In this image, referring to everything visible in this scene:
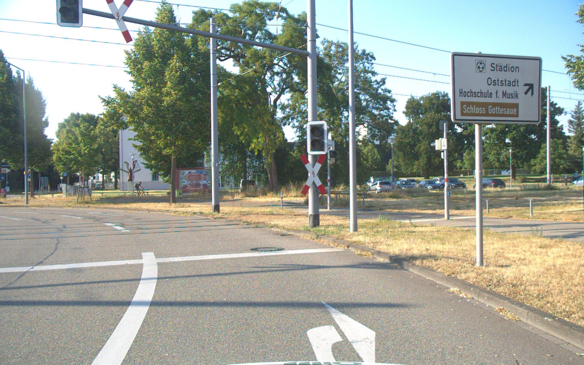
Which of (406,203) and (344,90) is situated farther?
(344,90)

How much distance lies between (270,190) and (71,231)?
22919 mm

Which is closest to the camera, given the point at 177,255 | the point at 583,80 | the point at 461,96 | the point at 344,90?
the point at 461,96

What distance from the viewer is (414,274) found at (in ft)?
26.2

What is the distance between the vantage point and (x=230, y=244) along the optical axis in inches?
482

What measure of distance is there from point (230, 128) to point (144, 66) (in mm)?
6723

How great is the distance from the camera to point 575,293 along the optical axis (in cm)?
614

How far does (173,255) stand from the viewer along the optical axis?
34.3ft

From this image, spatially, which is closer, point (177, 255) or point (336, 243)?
point (177, 255)

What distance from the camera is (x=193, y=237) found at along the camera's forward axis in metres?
13.9

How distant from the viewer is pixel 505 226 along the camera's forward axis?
1474cm

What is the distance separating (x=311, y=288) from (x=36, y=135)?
138 ft

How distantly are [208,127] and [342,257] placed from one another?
1916 centimetres

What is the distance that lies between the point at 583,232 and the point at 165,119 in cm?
2088

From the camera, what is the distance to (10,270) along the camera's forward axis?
863 centimetres

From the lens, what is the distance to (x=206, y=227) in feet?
54.7

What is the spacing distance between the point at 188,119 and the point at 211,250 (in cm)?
1809

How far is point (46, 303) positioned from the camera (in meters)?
6.36

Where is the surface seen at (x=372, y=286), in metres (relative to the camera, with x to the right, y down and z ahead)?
(1.10, 1.48, 7.15)

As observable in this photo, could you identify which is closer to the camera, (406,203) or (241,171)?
(406,203)

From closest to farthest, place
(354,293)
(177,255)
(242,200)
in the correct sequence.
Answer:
(354,293) < (177,255) < (242,200)

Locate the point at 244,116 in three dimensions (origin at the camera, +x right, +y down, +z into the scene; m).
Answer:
(-3.34, -3.84, 31.45)

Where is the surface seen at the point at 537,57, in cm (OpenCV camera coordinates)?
(419, -203, 856)
